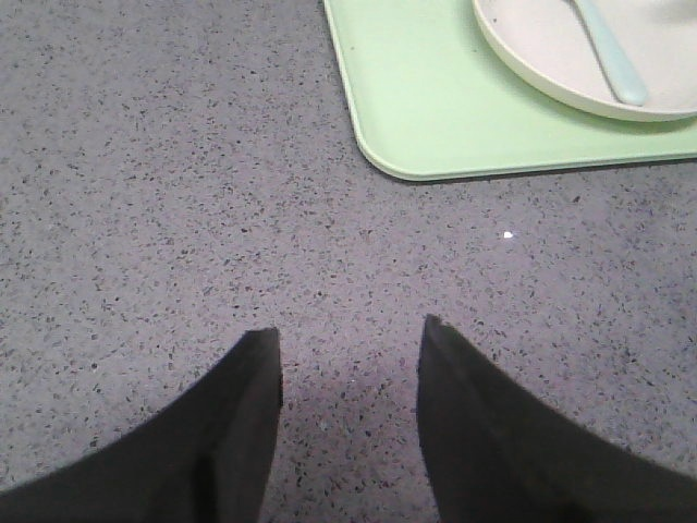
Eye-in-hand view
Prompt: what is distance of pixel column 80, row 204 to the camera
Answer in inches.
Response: approx. 10.8 inches

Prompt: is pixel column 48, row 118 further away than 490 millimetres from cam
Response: no

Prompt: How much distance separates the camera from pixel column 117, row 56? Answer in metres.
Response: approx. 0.331 metres

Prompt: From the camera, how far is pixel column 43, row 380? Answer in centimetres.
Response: approx. 22.9 centimetres

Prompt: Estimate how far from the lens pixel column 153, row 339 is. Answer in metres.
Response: approx. 0.243 metres

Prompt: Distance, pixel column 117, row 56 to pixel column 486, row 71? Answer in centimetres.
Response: approx. 23.5 centimetres

